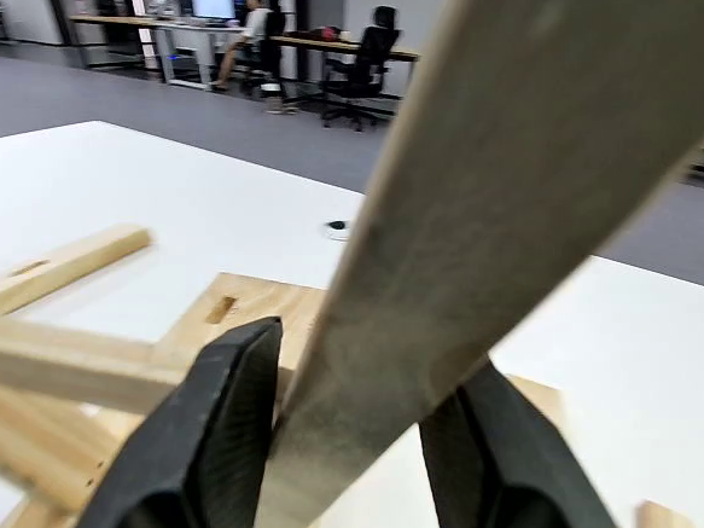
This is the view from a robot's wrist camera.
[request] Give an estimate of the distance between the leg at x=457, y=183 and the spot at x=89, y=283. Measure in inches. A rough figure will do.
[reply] Just about 15 in.
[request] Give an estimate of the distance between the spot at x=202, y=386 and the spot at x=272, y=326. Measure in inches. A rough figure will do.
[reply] Just about 1 in.
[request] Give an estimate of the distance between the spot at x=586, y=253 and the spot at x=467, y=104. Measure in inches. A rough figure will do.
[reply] Just about 1 in.
